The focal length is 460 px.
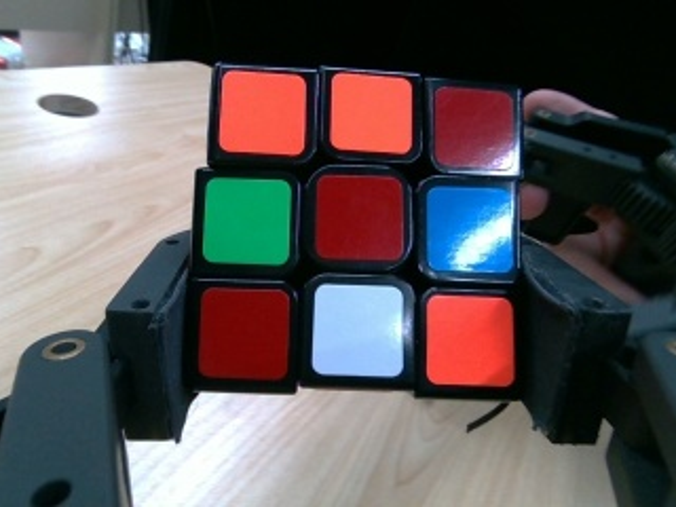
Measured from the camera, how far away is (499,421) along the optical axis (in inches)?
10.26

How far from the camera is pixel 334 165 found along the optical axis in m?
0.086

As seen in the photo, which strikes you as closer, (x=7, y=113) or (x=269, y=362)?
(x=269, y=362)

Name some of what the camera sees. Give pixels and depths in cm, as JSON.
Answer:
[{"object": "cube", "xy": [360, 227], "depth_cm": 8.5}]

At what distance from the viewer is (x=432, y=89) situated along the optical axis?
88 millimetres

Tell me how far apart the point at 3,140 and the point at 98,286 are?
0.168 metres

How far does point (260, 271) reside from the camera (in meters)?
0.084

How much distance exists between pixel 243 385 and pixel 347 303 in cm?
2.4

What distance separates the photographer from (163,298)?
0.074m

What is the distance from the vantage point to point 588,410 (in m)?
0.078

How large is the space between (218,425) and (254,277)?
5.44 inches

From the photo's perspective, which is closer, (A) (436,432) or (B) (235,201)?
(B) (235,201)

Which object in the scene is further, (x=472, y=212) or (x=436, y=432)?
(x=436, y=432)

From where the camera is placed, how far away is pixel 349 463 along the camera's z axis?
8.09 inches

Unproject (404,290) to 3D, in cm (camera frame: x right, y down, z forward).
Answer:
(1.2, 0.7, 8.6)

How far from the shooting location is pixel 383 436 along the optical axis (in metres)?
0.224

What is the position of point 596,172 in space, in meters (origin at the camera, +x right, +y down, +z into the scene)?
(0.103, -0.033, 0.193)

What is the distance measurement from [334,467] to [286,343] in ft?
0.467
